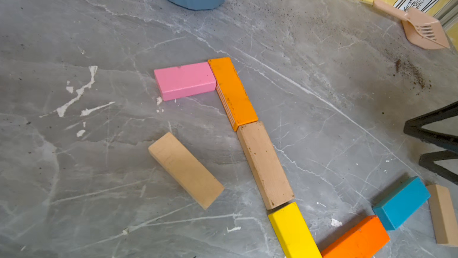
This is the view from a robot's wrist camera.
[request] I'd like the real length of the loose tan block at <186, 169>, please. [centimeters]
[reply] 8
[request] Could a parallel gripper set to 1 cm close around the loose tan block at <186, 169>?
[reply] No
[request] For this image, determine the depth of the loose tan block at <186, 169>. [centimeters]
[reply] 19
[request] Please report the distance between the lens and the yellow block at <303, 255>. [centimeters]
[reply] 19
